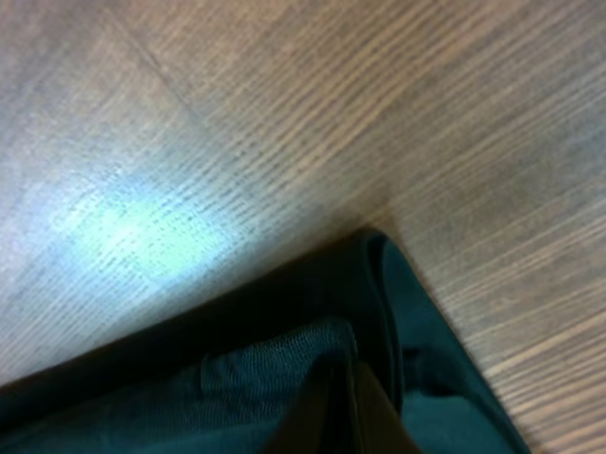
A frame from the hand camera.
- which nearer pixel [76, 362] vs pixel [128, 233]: Pixel [128, 233].
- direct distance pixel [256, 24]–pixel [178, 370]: 16.9 centimetres.
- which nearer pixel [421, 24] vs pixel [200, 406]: Pixel [421, 24].
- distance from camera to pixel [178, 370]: 21.7 centimetres.
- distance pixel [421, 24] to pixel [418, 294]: 10.6 centimetres.
